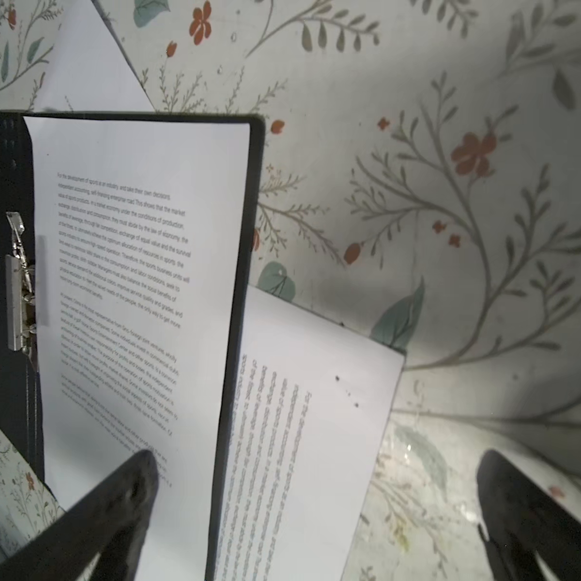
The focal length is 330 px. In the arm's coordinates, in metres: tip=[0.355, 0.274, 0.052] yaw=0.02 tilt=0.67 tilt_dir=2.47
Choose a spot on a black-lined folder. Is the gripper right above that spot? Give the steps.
Black-lined folder: pixel (129, 192)
Spot straight below the gripper: (369, 413)
Error right in the image: about -0.150 m
Error up in the image: about 0.095 m
Image right, in the arm's axes = (cos(yaw), sin(yaw)) = (cos(0.02), sin(0.02)) = (1.000, 0.020)
Image up, in the arm's axes = (-sin(yaw), cos(yaw)) = (-0.020, 1.000)
Move = error right * image right + error up * image up = -0.150 * (1.000, 0.020) + 0.095 * (-0.020, 1.000) = (-0.152, 0.092) m
Target = tip + move = (0.355, 0.274) + (-0.152, 0.092) = (0.203, 0.366) m
Length of the move = sqrt((-0.152)^2 + 0.092^2) = 0.178 m
Lined up (within 0.02 m)? 0.178 >= 0.02, so no
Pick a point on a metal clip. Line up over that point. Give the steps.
Metal clip: pixel (20, 273)
Spot straight below the gripper: (369, 413)
Error right in the image: about -0.274 m
Error up in the image: about 0.048 m
Image right, in the arm's axes = (cos(yaw), sin(yaw)) = (cos(0.02), sin(0.02)) = (1.000, 0.020)
Image up, in the arm's axes = (-sin(yaw), cos(yaw)) = (-0.020, 1.000)
Move = error right * image right + error up * image up = -0.274 * (1.000, 0.020) + 0.048 * (-0.020, 1.000) = (-0.275, 0.043) m
Target = tip + move = (0.355, 0.274) + (-0.275, 0.043) = (0.080, 0.317) m
Length of the move = sqrt((-0.275)^2 + 0.043^2) = 0.278 m
Lined up before the move (within 0.02 m)? 0.278 >= 0.02, so no
